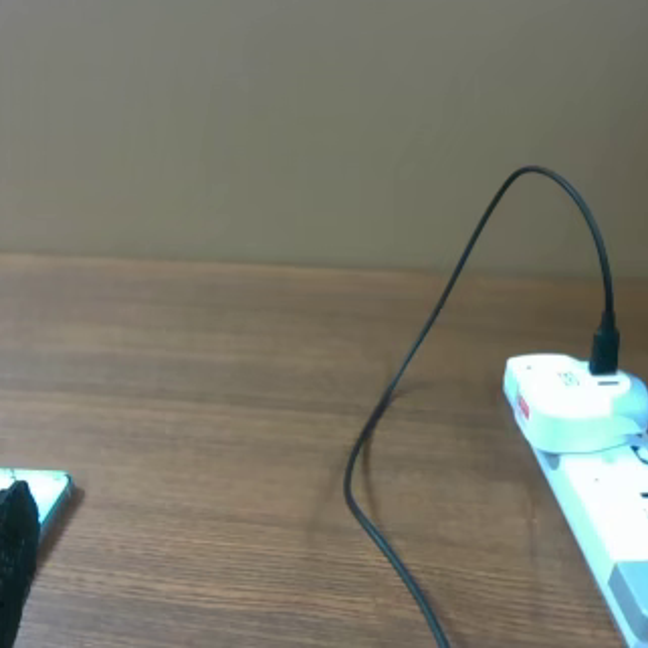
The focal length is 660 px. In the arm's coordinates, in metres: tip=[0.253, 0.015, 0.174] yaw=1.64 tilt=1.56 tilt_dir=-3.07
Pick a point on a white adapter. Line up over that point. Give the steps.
White adapter: at (582, 412)
Spot straight below the gripper: below the picture
Error right in the picture ~ 0.123 m
Error up in the picture ~ 0.216 m
Picture right, in the arm's axes = (cos(yaw), sin(yaw)) = (cos(1.64), sin(1.64)) = (-0.069, 0.998)
Picture up, in the arm's axes = (-sin(yaw), cos(yaw)) = (-0.998, -0.069)
Move = error right * picture right + error up * picture up = 0.123 * (-0.069, 0.998) + 0.216 * (-0.998, -0.069) = (-0.224, 0.108) m
New position = tip + move = (0.253, 0.015) + (-0.224, 0.108) = (0.029, 0.123) m
Length of the move = sqrt((-0.224)**2 + 0.108**2) = 0.249 m
Lined up to begin with (within 0.02 m)? 0.249 >= 0.02, so no
